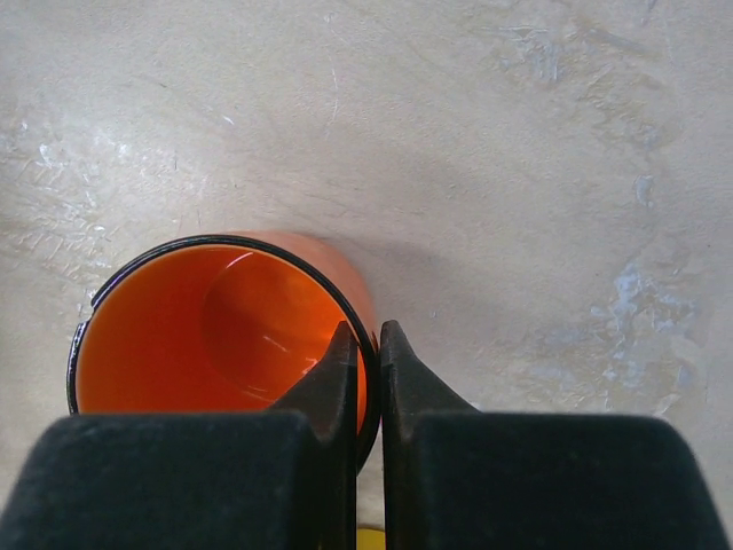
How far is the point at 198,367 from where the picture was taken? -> 177mm
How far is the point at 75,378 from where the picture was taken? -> 123mm
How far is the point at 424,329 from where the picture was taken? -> 209mm
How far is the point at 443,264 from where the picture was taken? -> 204mm
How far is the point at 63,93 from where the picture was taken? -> 192mm
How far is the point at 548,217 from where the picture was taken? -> 201mm
